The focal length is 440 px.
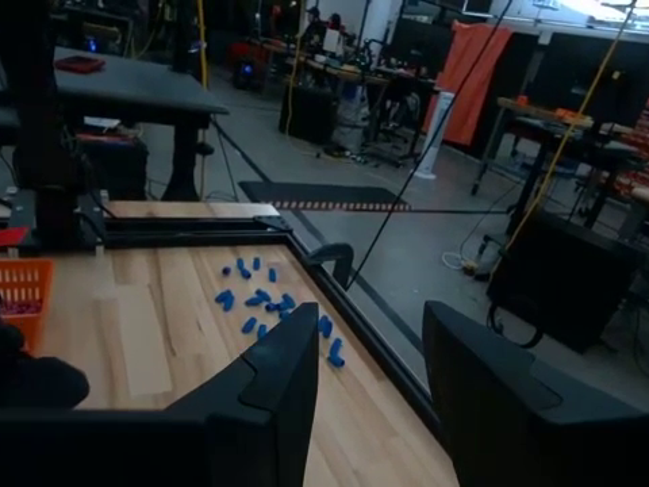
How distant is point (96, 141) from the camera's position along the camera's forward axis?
2.243m

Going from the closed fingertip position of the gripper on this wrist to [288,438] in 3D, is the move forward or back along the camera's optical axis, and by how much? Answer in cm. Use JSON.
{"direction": "back", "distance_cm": 4.0}

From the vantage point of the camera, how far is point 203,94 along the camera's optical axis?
1.175m

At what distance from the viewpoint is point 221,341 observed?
1.784ft

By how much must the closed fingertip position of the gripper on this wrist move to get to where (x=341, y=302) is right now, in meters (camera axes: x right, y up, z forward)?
(0.014, -0.068, 0.546)

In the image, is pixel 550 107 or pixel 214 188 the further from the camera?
pixel 214 188

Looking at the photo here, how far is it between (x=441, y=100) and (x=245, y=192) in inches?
92.99

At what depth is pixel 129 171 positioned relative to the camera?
2386 mm

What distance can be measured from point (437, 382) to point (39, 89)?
0.561 m

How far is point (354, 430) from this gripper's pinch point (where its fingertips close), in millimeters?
400

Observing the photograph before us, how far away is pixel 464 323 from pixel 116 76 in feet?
4.200

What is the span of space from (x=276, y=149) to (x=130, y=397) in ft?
13.429

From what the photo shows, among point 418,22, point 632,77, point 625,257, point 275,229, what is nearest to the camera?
point 275,229

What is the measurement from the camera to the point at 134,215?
76.0cm

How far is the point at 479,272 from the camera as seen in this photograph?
9.300 feet

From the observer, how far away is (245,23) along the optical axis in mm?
5824

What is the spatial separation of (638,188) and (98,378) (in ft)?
8.774

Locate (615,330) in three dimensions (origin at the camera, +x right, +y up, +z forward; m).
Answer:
(1.682, -0.504, 2.512)

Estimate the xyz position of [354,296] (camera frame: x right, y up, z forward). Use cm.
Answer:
(15.7, -27.6, 228.0)

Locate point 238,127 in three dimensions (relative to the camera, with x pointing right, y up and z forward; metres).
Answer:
(-0.934, 1.258, 4.801)

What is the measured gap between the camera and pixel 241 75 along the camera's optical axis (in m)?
6.122

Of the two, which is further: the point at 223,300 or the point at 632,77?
the point at 632,77

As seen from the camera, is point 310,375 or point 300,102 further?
point 300,102

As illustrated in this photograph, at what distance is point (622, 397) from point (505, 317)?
0.621 meters

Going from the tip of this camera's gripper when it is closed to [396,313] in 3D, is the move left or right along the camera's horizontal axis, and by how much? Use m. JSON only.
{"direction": "right", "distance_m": 0.354}

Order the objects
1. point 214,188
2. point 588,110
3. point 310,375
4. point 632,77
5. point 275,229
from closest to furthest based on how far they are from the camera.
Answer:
point 310,375, point 275,229, point 632,77, point 588,110, point 214,188

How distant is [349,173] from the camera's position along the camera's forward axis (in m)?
4.202
